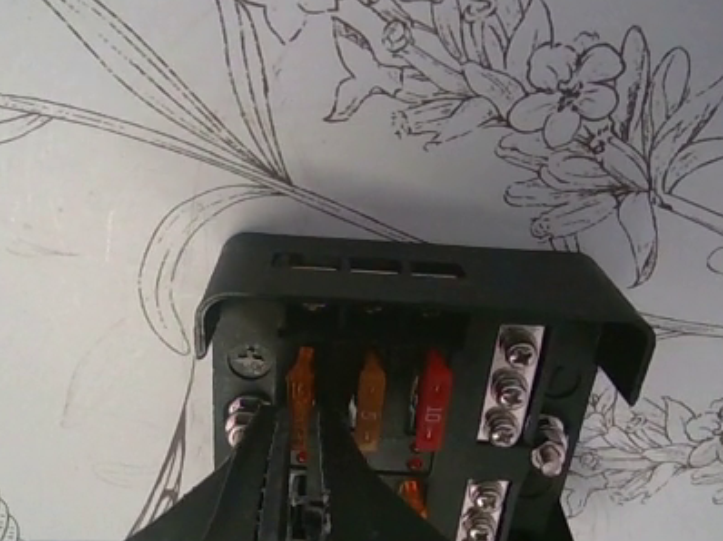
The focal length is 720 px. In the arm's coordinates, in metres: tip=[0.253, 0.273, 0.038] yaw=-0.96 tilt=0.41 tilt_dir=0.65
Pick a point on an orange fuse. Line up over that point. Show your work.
Orange fuse: at (369, 387)
Where the gripper would land: (285, 351)
Gap right in the picture ≈ 0.019 m
Gap up in the picture ≈ 0.009 m (as if seen from straight overhead; perspective puts the point's pixel below the landing spot)
Picture right, in the arm's axes = (cos(yaw), sin(yaw)) = (cos(-0.96), sin(-0.96)) = (0.574, -0.819)
Picture up, in the arm's axes = (-sin(yaw), cos(yaw)) = (0.819, 0.574)
Move = gap right · picture right + gap up · picture up = 0.019 · (0.574, -0.819) + 0.009 · (0.819, 0.574) = (0.018, -0.010) m
Target = tip + move = (0.253, 0.273) + (0.018, -0.010) = (0.271, 0.263) m
Distance to move = √(0.018² + (-0.010)²) = 0.021 m
Lined up before moving (within 0.02 m)? 0.021 ≥ 0.02, so no
